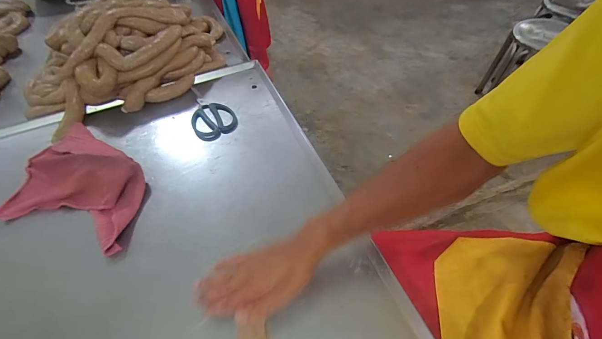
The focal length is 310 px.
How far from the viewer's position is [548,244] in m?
0.403

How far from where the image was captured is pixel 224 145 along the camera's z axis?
0.653 metres

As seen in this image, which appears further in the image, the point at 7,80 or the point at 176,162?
the point at 7,80

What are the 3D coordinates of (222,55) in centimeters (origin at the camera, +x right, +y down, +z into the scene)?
(-20.8, -30.2, 83.6)

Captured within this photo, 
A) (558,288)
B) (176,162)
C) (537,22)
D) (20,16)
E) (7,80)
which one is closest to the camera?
(558,288)

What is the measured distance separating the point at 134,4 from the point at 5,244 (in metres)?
0.580

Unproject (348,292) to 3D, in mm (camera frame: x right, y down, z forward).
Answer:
(69, 178, 453)

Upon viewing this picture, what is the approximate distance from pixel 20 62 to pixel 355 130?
1461 mm

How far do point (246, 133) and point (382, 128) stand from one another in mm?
1320

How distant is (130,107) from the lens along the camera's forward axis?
28.38 inches

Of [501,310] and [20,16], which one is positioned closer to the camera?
[501,310]

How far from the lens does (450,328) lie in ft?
1.406

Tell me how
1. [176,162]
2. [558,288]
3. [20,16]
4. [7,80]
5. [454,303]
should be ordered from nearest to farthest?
[558,288], [454,303], [176,162], [7,80], [20,16]

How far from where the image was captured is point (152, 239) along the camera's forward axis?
52.8 centimetres

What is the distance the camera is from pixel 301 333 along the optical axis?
42.1 centimetres

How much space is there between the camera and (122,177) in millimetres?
559

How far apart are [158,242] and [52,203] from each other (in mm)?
215

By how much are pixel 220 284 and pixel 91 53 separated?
574 mm

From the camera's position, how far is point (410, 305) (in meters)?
0.436

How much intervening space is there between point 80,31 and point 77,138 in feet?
0.799

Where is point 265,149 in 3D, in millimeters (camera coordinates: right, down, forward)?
(-72, -41, 642)

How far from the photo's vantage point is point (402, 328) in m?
0.419
